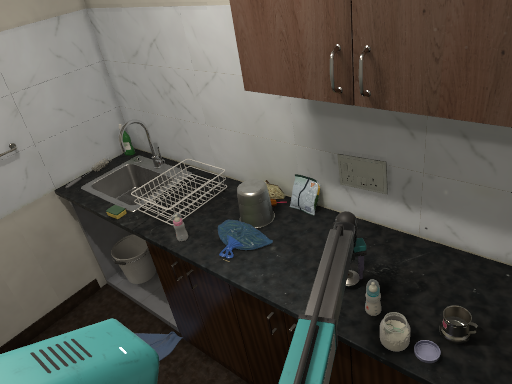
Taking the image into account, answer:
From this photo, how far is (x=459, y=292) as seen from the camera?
152.8 centimetres

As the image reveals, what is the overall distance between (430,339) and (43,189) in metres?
2.29

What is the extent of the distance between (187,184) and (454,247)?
1445mm

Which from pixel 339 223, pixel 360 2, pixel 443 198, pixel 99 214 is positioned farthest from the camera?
pixel 99 214

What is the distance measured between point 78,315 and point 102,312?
17.0cm

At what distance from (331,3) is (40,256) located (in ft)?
7.86

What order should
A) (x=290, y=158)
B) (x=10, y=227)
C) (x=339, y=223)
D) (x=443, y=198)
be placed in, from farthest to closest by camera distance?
(x=10, y=227) → (x=290, y=158) → (x=443, y=198) → (x=339, y=223)

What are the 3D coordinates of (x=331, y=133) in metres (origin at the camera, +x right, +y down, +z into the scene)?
(0.325, -0.251, 1.831)

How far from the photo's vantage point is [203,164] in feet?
8.45

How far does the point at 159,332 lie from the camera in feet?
8.84

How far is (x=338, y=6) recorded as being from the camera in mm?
1169

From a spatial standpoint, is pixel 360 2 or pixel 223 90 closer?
pixel 360 2

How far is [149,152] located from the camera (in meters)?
2.92

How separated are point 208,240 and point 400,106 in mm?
1123

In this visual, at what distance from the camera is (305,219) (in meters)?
2.03

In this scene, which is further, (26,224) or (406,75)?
(26,224)

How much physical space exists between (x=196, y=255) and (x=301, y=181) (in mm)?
615

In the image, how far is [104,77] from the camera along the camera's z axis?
8.986 ft

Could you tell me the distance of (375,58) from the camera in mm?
1176

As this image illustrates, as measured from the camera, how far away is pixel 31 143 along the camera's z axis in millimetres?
2493

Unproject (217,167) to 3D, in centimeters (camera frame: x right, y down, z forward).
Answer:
(-21.1, -13.4, 233.3)

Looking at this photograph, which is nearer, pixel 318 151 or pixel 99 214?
pixel 318 151

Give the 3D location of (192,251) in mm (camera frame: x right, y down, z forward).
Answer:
(-291, 273, 1952)
